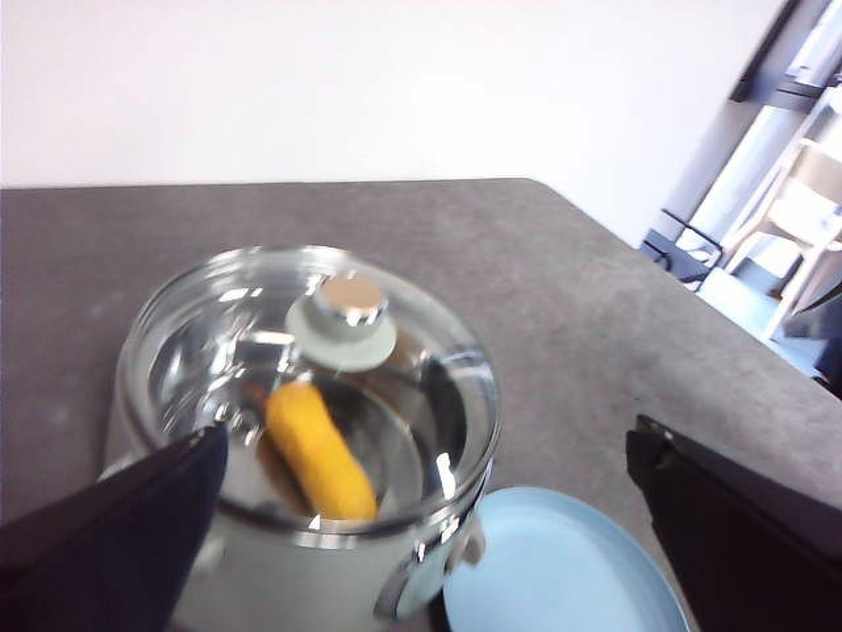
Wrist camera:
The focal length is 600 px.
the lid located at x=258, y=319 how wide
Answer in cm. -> About 23.9 centimetres, judging by the image.
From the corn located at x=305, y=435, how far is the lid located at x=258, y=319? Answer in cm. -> About 9.2 centimetres apart.
